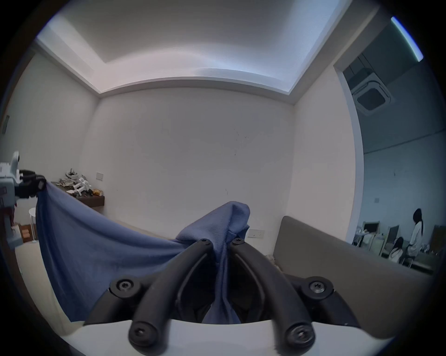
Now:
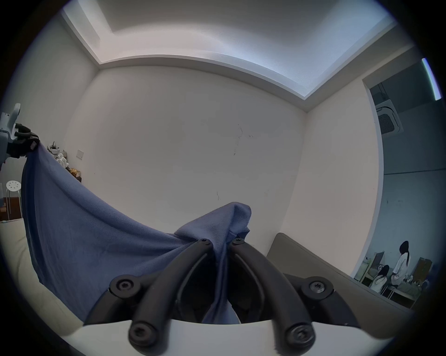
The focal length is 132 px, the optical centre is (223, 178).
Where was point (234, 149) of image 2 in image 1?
[234, 151]
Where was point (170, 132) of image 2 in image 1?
[179, 145]
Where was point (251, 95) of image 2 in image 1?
[241, 101]
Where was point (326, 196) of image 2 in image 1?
[316, 176]
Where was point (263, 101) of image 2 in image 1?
[253, 104]
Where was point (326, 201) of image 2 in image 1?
[317, 181]
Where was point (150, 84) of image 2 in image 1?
[153, 106]
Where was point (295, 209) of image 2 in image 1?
[294, 193]
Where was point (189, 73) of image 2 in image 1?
[185, 91]
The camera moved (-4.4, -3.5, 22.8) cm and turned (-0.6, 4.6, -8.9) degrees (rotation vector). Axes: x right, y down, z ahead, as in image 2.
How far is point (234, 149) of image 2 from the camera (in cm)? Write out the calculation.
In image 1: (234, 151)
Lens distortion: small
Without the rotation = (234, 151) rotated by (0.6, -4.6, 8.9) degrees = (228, 151)
Shift in x = 228 - 234 = -6 px, too small to triangulate
Estimated depth: about 113.2 cm
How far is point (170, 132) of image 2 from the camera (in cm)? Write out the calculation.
In image 1: (179, 145)
Lens distortion: small
Without the rotation = (179, 145) rotated by (0.6, -4.6, 8.9) degrees = (173, 135)
Shift in x = 173 - 170 = 3 px, too small to triangulate
Estimated depth: about 108.7 cm
